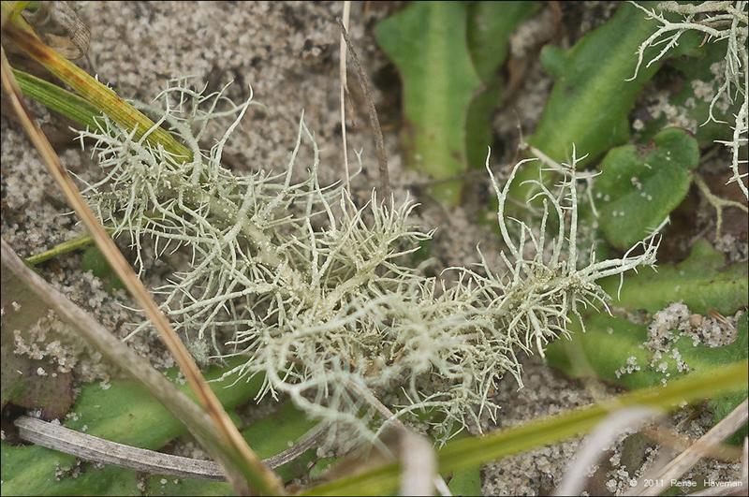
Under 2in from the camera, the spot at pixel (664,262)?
No.

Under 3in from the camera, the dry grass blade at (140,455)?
No.

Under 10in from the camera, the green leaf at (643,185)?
Yes.

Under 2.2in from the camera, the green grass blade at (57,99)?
No.

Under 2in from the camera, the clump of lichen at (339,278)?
No.

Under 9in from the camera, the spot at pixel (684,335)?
Yes.

